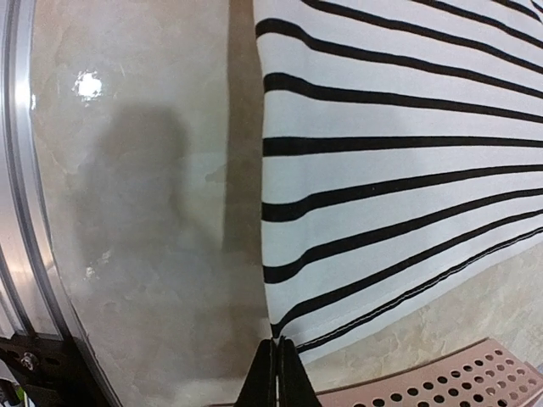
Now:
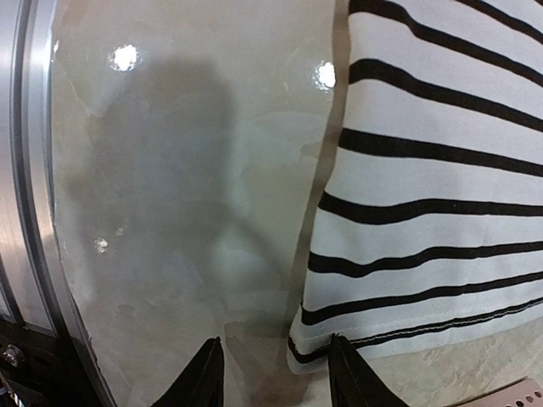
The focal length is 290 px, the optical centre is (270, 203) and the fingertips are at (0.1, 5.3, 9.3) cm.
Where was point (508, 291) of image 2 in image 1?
[447, 254]
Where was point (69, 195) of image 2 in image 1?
[60, 230]
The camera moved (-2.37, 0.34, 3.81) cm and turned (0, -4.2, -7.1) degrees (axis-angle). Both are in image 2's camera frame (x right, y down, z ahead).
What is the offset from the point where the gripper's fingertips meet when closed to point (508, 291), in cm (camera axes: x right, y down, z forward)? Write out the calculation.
Same point in image 1: (447, 254)
Lens distortion: too large to triangulate
Depth by eye ~ 11.0 cm
Right of the camera ~ 12.4 cm
Down from the camera ~ 4.6 cm
From the fingertips = (right, down, depth) - fingertips = (12.4, 4.6, 11.0) - (0.1, 5.3, 9.3) = (12.3, -0.7, 1.7) cm
Between the fingers? no
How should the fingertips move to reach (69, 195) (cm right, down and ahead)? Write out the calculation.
Same point in image 1: (60, 230)
Lens distortion: too large to triangulate
Depth by eye ~ 8.3 cm
Right of the camera ~ -6.9 cm
Down from the camera ~ -0.3 cm
From the fingertips = (right, down, depth) - fingertips = (-6.9, -0.3, 8.3) - (0.1, 5.3, 9.3) = (-7.0, -5.6, -1.0) cm
Between the fingers? no
